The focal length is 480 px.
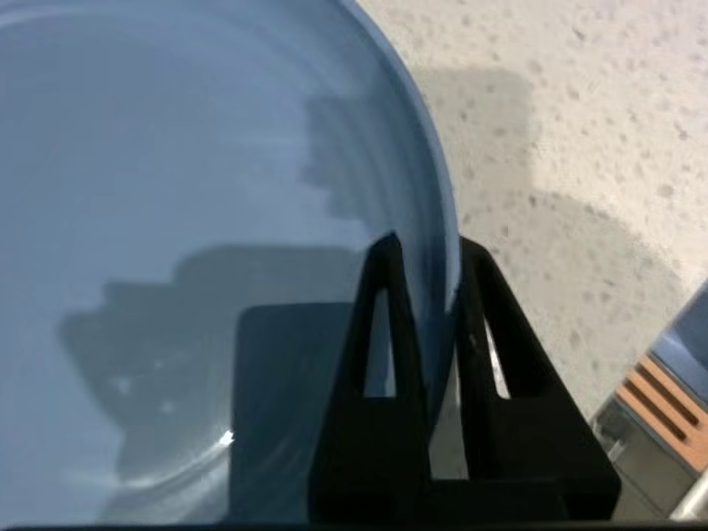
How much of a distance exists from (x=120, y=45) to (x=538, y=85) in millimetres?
126

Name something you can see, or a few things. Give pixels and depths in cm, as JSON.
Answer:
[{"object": "light-blue plate", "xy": [140, 184], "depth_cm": 14.4}]

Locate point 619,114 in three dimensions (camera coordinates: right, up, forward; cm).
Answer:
(8.1, 4.6, 14.0)

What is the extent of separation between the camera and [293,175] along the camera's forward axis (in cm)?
14.3

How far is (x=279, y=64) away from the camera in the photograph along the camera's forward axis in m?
0.14

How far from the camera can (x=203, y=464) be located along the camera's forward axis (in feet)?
0.43

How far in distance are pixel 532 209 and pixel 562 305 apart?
2.9 centimetres

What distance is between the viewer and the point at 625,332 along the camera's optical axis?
0.432ft

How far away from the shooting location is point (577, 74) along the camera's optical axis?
14.2 cm

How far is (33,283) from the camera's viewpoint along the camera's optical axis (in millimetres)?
140

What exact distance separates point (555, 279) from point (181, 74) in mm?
126

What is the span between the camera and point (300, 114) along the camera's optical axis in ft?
0.47

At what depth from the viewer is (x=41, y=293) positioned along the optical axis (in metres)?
0.14

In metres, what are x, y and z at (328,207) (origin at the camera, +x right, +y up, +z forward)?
(-0.007, 0.017, 0.140)

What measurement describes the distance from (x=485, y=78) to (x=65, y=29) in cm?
12.6
